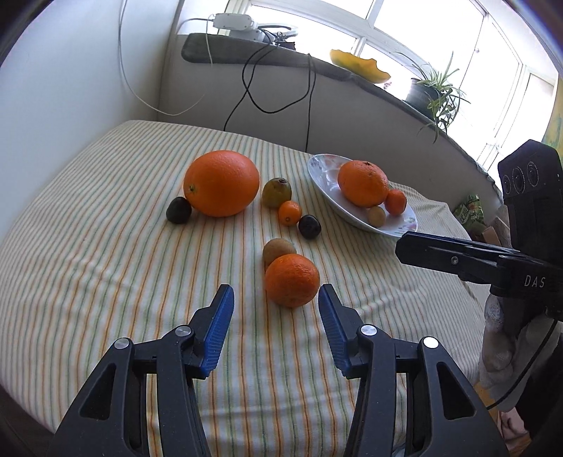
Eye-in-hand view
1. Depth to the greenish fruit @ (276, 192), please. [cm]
The camera is 22.6 cm from the greenish fruit @ (276, 192).
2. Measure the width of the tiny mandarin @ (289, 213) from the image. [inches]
It measures about 1.0 in.
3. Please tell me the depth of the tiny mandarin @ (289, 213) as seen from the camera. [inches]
It's about 8.4 in away.
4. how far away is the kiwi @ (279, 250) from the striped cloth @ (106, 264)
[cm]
Just about 14.3 cm.
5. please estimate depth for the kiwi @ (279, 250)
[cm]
16.9 cm from the camera.
